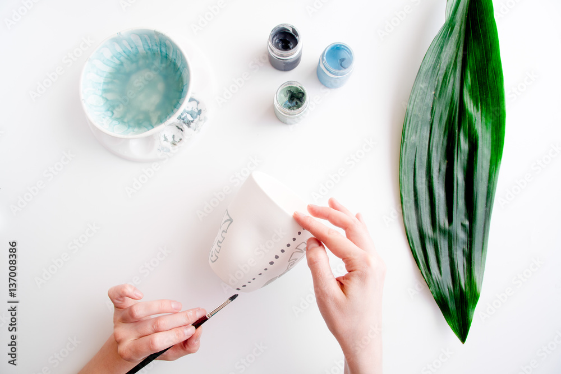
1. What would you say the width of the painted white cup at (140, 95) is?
95 mm
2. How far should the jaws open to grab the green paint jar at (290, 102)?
31 mm
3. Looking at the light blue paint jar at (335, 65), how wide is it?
31 mm
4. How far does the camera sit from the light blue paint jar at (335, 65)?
347 mm
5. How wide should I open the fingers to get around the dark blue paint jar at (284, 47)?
30 mm
